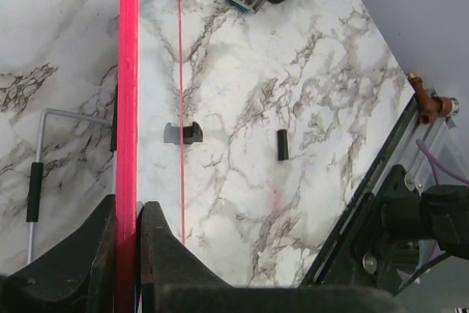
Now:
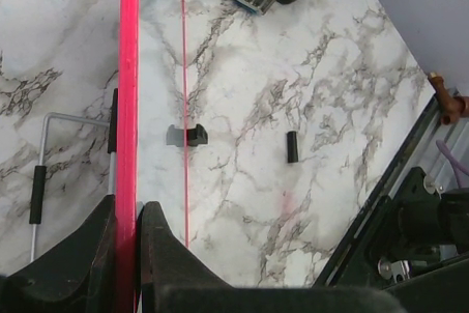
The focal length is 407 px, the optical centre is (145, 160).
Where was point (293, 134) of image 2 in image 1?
[283, 132]
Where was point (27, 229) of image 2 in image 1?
[24, 228]
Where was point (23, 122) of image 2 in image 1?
[18, 119]
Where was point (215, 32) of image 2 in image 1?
[209, 30]
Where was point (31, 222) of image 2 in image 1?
[28, 220]
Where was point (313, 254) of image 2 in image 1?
[302, 250]
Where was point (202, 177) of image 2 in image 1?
[196, 175]
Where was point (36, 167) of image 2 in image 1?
[33, 164]
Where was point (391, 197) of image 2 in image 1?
[375, 194]
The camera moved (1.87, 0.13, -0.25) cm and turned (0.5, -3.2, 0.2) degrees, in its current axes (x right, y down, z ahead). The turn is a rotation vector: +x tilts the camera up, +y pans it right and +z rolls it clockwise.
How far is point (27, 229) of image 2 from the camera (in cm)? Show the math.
Same point in image 1: (24, 228)
Lens distortion: small
Corrected for the turn = (24, 228) rotated by (-0.5, 3.2, -0.2) degrees = (48, 231)
Disparity in x = 48 - 27 = 21 px
Pixels from centre = 48 - 145 = -97 px
Depth = (focal length * move right - pixels from centre * move ahead) / disparity = (407 * 1.87 - (-97) * (-0.25)) / 21 = (761.09 - 24.25) / 21 = 736.84 / 21 = 35.1 cm
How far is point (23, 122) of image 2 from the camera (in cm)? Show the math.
Same point in image 1: (18, 119)
Lens distortion: small
Corrected for the turn = (18, 119) rotated by (-0.5, 3.2, -0.2) degrees = (43, 124)
Disparity in x = 43 - 23 = 20 px
Pixels from centre = 43 - 145 = -102 px
Depth = (focal length * move right - pixels from centre * move ahead) / disparity = (407 * 1.87 - (-102) * (-0.25)) / 20 = (761.09 - 25.5) / 20 = 735.59 / 20 = 36.8 cm
